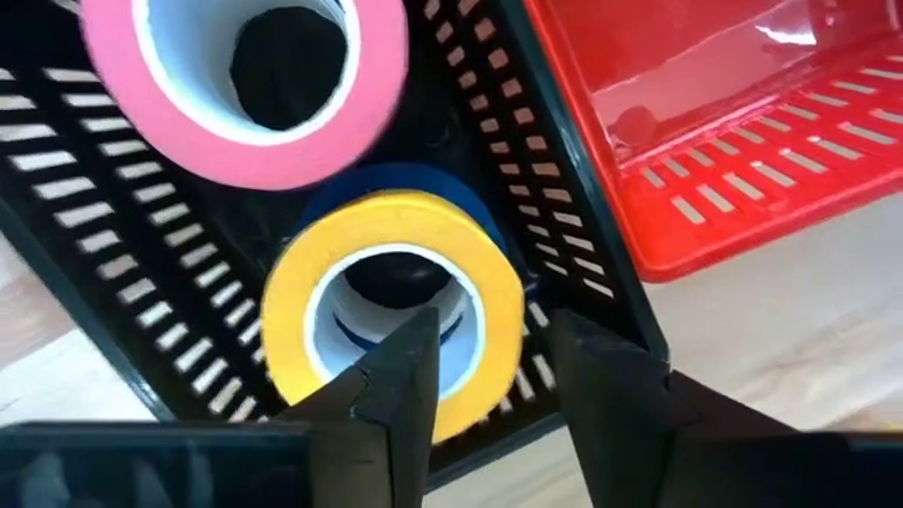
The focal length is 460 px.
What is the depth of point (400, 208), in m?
0.101
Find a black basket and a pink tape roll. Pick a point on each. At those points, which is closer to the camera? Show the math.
Black basket: at (148, 244), depth: about 11.6 cm
Pink tape roll: at (161, 41), depth: about 9.2 cm
Compare the depths: 9.2 < 11.6
Answer: pink tape roll
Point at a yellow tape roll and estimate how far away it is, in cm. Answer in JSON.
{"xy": [400, 220], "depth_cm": 10.2}
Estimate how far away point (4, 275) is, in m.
0.147
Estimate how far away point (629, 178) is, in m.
0.148
